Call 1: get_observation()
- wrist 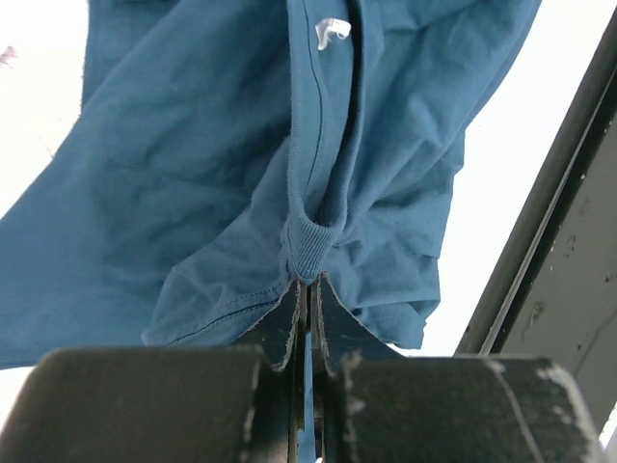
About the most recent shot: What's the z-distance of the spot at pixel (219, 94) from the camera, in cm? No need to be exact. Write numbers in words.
Twenty-four centimetres.
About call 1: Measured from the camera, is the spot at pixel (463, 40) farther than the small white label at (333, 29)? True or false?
True.
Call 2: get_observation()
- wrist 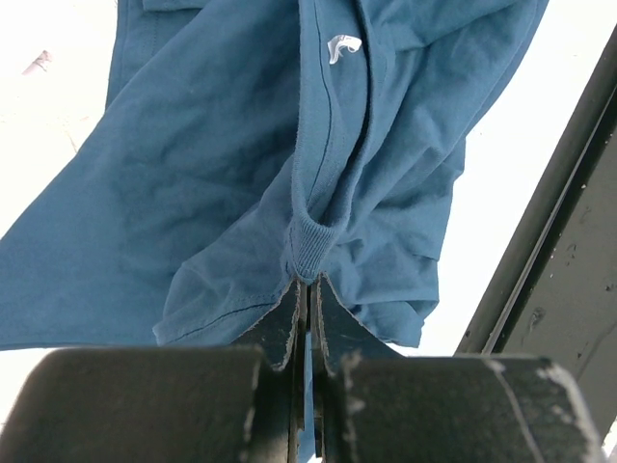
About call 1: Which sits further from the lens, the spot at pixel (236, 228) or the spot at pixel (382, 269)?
The spot at pixel (382, 269).
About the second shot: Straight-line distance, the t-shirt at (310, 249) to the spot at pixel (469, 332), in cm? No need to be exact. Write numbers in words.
Twenty-two centimetres.
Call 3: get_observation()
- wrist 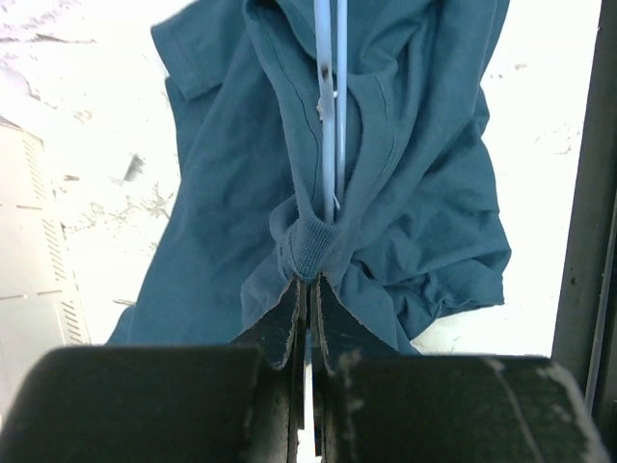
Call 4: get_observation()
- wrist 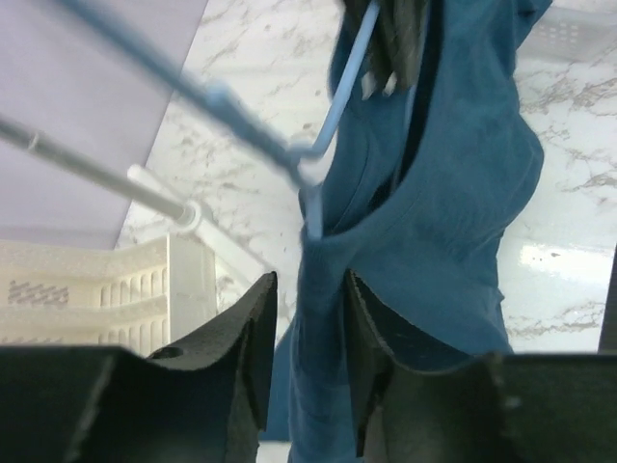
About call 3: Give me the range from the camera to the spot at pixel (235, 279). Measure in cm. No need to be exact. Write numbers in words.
Thirty centimetres.
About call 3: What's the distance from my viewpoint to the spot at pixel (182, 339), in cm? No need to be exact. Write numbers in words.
Thirty-two centimetres.
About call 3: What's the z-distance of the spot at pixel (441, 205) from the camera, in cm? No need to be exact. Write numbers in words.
Twenty-seven centimetres.
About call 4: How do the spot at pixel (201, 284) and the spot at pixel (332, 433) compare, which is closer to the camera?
The spot at pixel (332, 433).
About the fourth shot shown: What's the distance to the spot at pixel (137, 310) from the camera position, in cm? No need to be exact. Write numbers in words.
Fifty-eight centimetres.
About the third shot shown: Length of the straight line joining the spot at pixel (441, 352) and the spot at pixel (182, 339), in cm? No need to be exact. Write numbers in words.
Twenty-one centimetres.
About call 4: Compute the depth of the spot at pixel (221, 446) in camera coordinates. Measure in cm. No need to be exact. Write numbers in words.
Seven centimetres.
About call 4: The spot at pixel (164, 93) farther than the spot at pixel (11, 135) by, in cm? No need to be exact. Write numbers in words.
Thirty-five centimetres.
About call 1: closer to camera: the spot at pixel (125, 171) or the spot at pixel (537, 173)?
The spot at pixel (125, 171).
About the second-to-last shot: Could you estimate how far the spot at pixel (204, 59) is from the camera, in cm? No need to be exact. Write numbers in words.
Thirty-two centimetres.
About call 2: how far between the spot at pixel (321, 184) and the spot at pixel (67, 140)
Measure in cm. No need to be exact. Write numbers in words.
Twenty-one centimetres.
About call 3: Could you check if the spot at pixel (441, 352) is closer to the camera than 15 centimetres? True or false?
False.
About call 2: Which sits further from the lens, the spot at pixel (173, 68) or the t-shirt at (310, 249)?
The spot at pixel (173, 68).
